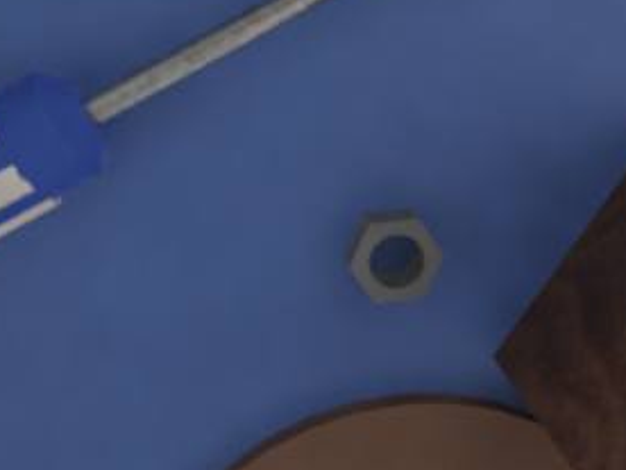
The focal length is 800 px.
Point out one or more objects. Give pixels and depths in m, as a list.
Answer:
- nut [404, 278]: 0.125 m
- screwdriver [62, 130]: 0.103 m

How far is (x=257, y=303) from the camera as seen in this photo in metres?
0.128

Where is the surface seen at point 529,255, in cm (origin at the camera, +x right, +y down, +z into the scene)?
(3.6, 0.3, 13.0)

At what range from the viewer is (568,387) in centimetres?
11.1

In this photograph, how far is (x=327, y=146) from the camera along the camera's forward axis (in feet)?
0.400

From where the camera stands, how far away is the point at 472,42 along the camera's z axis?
0.391ft

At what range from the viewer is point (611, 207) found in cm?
12.6

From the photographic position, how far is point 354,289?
129mm

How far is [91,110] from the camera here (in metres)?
0.108

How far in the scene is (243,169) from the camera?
0.122 m

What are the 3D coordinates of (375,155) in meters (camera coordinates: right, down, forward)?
(0.010, -0.012, 0.123)
